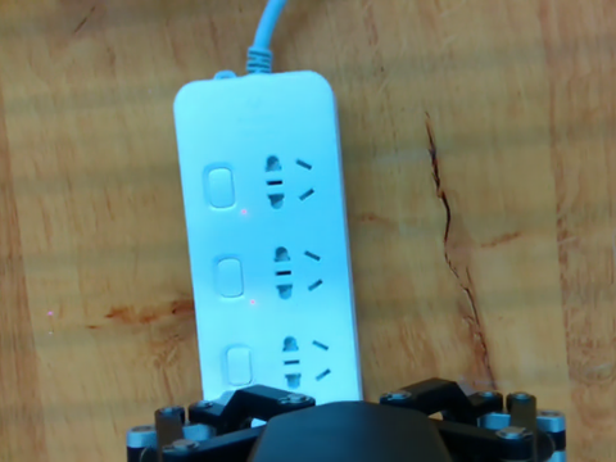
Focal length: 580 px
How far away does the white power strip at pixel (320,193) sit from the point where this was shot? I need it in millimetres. About 267 mm from the camera.
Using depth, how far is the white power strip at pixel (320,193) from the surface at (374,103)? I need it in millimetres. approx 59 mm
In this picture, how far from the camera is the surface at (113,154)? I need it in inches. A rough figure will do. The surface at (113,154) sits about 12 in away.
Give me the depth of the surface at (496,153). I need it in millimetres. That's 285 mm.
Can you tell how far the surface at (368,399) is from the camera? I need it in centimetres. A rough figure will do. Somewhere near 30 cm.
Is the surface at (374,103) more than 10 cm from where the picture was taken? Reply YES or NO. YES
